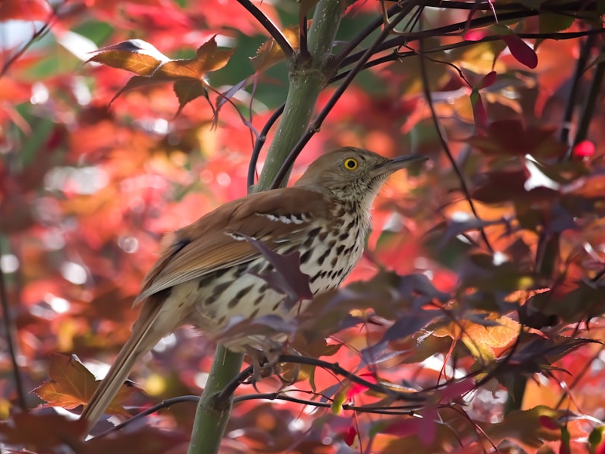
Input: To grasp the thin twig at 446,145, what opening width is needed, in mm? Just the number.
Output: 3
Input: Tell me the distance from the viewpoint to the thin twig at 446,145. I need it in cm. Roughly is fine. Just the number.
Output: 54
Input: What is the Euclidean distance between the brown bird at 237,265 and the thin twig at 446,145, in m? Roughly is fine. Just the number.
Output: 0.12
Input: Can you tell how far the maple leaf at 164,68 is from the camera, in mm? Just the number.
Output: 532
